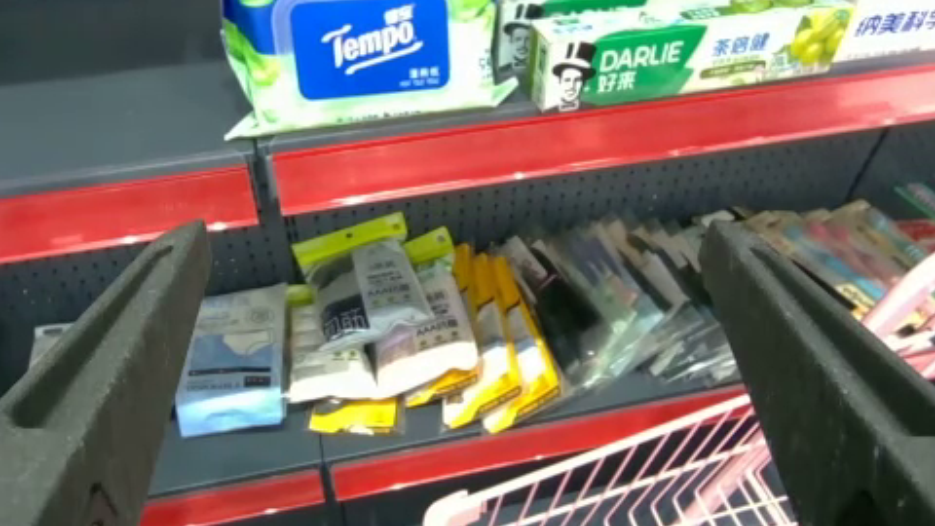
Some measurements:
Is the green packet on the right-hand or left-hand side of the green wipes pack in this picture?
right

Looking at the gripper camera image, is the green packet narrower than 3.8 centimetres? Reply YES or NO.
NO

